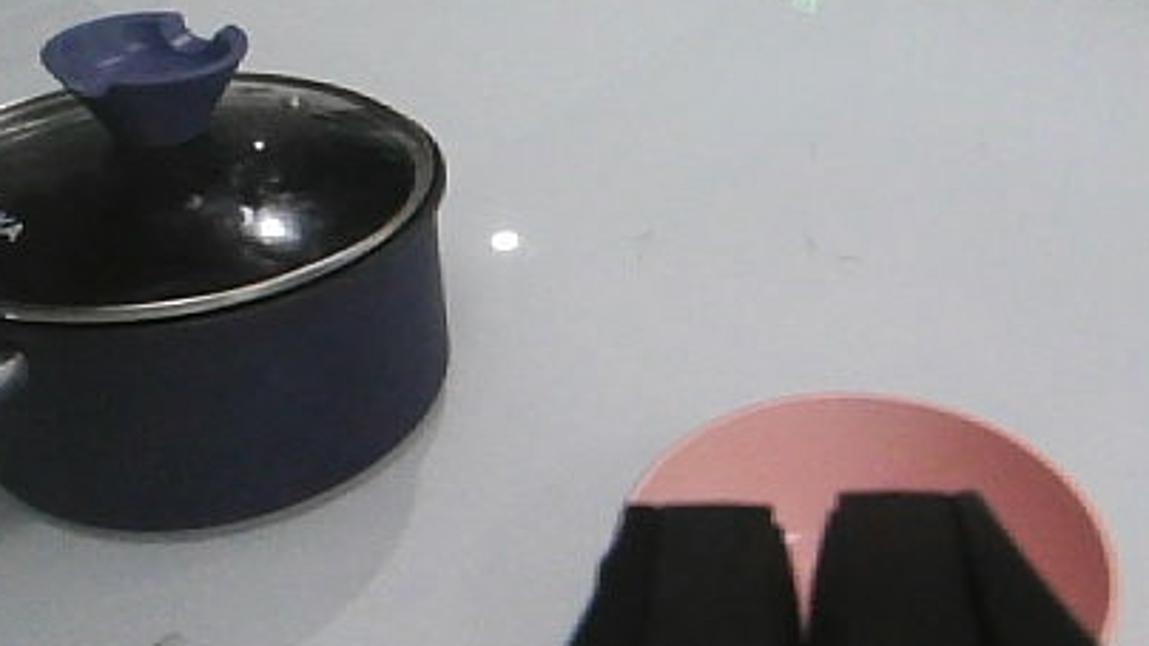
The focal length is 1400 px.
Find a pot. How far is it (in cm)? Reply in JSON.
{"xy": [169, 257], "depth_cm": 42.5}
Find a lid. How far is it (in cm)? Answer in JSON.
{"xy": [35, 214], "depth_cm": 43.7}
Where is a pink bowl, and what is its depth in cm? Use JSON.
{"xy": [789, 453], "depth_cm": 42.7}
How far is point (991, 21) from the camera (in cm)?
85.4
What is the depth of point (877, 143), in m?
0.708
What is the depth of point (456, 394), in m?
0.524
